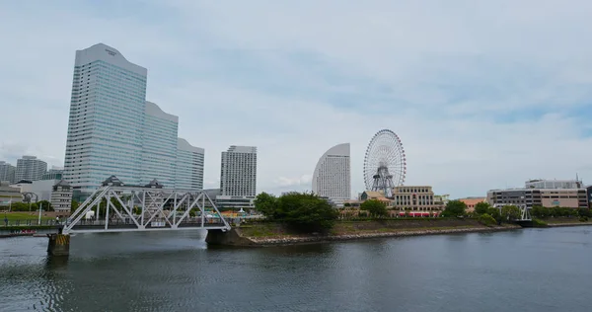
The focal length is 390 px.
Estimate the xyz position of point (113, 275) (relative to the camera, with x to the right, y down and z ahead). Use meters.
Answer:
(-20.10, 13.24, 43.06)

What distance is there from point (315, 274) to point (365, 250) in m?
27.0

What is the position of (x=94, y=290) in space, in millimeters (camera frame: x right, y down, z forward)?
(-18737, 12507, 36219)

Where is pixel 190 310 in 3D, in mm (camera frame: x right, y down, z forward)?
(-8424, 12378, 31266)

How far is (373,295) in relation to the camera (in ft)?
120

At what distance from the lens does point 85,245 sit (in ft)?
242

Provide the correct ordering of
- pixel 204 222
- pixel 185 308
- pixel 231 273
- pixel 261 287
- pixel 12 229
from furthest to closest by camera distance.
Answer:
1. pixel 204 222
2. pixel 12 229
3. pixel 231 273
4. pixel 261 287
5. pixel 185 308

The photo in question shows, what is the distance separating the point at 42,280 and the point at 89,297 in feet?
31.4

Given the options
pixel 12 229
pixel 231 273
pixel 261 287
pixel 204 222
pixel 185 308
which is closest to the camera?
pixel 185 308

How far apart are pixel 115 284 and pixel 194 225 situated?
3160cm

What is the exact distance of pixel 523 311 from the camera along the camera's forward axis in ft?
106

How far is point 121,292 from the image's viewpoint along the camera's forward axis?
3588 centimetres

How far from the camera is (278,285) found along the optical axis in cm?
3972

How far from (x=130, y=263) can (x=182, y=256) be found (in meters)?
9.10

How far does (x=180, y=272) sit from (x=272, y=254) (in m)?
18.6

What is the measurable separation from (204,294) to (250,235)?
39522 millimetres

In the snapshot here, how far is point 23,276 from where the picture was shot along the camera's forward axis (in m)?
41.3

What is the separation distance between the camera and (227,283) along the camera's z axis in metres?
40.5

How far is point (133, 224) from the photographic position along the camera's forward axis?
61.6m

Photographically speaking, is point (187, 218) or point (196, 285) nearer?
point (196, 285)

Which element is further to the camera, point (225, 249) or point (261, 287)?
point (225, 249)

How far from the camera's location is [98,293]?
35219 mm

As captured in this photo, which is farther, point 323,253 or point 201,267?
point 323,253
